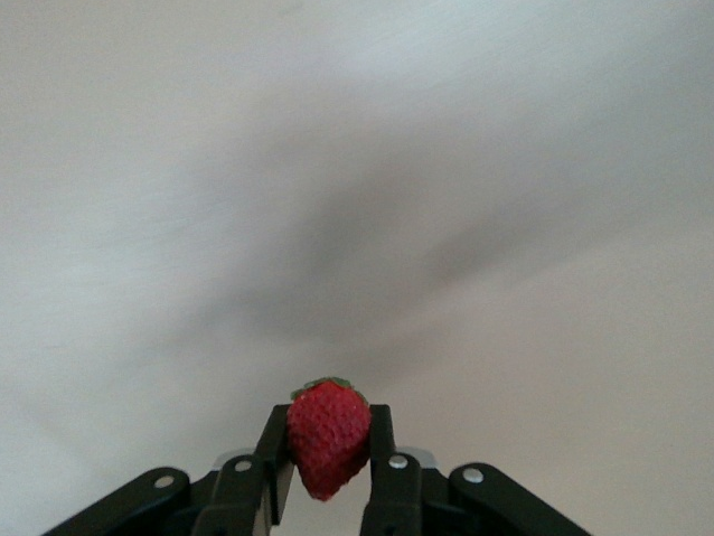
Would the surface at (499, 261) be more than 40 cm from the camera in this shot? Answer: no
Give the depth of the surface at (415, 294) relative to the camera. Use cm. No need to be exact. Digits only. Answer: 23
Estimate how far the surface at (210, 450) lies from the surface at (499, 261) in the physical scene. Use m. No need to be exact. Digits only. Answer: 0.23
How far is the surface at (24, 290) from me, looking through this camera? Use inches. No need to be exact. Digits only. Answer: 10
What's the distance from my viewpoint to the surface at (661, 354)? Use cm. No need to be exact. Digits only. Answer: 23
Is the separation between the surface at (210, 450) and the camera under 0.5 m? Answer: yes
